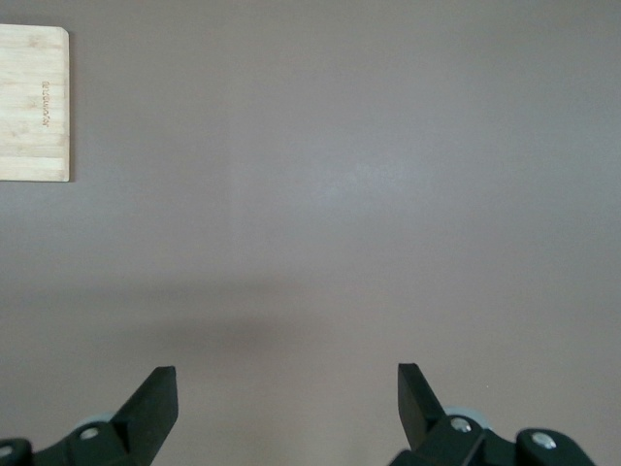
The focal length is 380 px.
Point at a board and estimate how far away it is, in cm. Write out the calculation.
Position in the image: (33, 50)
Opposite edges: (34, 26), (34, 180)
Size in the image = 180 − 26 = 154 px
Actual size ≈ 23.9 cm
Distance = focal length × actual size / size in the image = 380 × 23.9 / 154 = 59.0 cm
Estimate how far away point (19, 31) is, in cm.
58.2
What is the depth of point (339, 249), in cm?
62.5
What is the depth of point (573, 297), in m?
0.64
